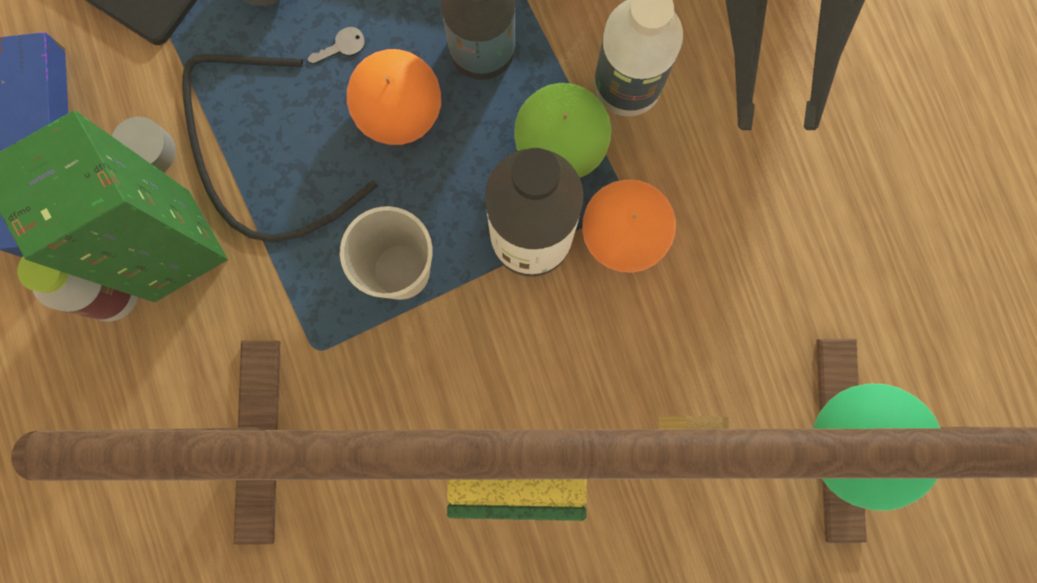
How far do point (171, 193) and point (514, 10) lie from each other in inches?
11.56

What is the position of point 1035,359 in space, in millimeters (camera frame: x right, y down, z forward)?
(421, 56, 784)

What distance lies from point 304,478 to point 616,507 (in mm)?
405

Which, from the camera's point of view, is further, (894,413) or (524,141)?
(524,141)

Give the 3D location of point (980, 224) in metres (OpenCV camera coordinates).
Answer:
(0.383, -0.055, 0.799)

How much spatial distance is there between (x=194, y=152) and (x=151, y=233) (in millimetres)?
166

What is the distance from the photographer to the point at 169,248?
69.7 cm

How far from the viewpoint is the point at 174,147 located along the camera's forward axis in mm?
805

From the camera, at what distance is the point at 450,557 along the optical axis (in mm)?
763

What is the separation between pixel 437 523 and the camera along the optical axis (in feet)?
2.52

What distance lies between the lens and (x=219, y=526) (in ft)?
2.51

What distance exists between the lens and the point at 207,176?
0.80 meters

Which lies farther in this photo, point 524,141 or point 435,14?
point 435,14

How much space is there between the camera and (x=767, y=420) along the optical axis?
77.8 cm

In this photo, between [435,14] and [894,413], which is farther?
[435,14]

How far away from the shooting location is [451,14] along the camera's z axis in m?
0.72

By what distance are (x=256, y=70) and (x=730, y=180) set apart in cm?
41.0

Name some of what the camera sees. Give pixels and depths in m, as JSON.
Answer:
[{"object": "cup", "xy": [387, 253], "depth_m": 0.791}, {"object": "bottle", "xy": [533, 210], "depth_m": 0.619}]
